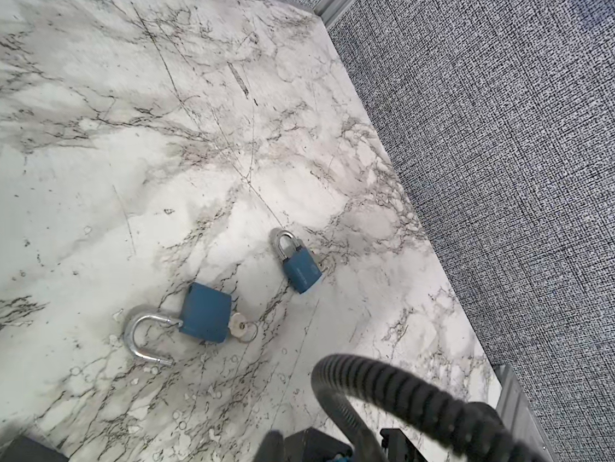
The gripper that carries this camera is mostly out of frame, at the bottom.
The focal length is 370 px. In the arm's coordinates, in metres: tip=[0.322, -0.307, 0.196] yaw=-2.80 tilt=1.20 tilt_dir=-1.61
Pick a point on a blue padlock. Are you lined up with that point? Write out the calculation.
Blue padlock: at (299, 265)
Where the gripper would land if it went straight down: (314, 453)
Error right in the image ≈ 0.141 m, after correcting for the viewing angle (in raw pixels, the point is left of the landing spot)
Error up in the image ≈ 0.178 m
Image right, in the arm's axes = (cos(yaw), sin(yaw)) = (cos(-2.80), sin(-2.80)) = (-0.942, -0.335)
Image up, in the arm's axes = (-sin(yaw), cos(yaw)) = (0.335, -0.942)
Move = error right × image right + error up × image up = 0.141 × (-0.942, -0.335) + 0.178 × (0.335, -0.942) = (-0.073, -0.215) m
Goal = tip + move = (0.322, -0.307) + (-0.073, -0.215) = (0.249, -0.522) m
Length of the move = √((-0.073)² + (-0.215)²) = 0.227 m
Lined up (within 0.02 m)? 0.227 ≥ 0.02, so no
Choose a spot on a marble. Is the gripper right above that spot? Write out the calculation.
Marble: at (59, 126)
Where the gripper would land if it went straight down: (314, 453)
Error right in the image ≈ -0.083 m
Error up in the image ≈ 0.208 m
Image right, in the arm's axes = (cos(yaw), sin(yaw)) = (cos(-2.80), sin(-2.80)) = (-0.942, -0.335)
Image up, in the arm's axes = (-sin(yaw), cos(yaw)) = (0.335, -0.942)
Move = error right × image right + error up × image up = -0.083 × (-0.942, -0.335) + 0.208 × (0.335, -0.942) = (0.148, -0.168) m
Goal = tip + move = (0.322, -0.307) + (0.148, -0.168) = (0.470, -0.475) m
Length of the move = √(0.148² + (-0.168)²) = 0.224 m
Lined up (within 0.02 m)? 0.224 ≥ 0.02, so no
